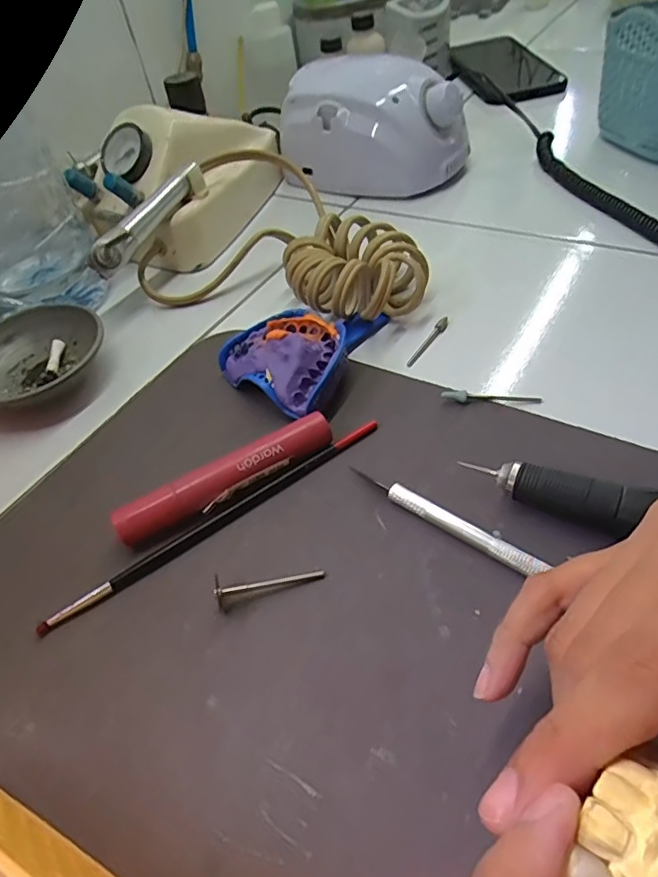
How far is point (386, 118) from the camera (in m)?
0.416
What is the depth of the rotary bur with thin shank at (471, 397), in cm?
27.7
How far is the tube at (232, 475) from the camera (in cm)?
25.4
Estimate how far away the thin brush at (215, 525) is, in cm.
24.9
